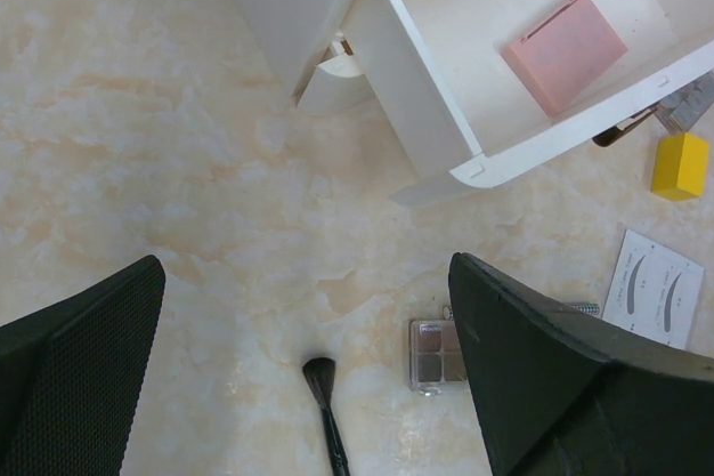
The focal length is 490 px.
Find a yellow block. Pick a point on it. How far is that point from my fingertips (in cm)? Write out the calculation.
Where the fingertips would meet: pixel (305, 266), depth ≈ 14.9 cm
Yellow block: pixel (679, 168), depth ≈ 40.3 cm
Forward = object depth - fingertip depth = 40.3 - 14.9 = 25.4 cm
Right of the fingertips ≈ 30.9 cm
Down from the fingertips ≈ -4.7 cm
Straight-line distance = √(forward² + right² + down²) = √(25.4² + 30.9² + (-4.7)²) = 40.3 cm
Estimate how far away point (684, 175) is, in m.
0.401
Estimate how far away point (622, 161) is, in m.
0.421
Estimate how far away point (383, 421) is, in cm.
34.6
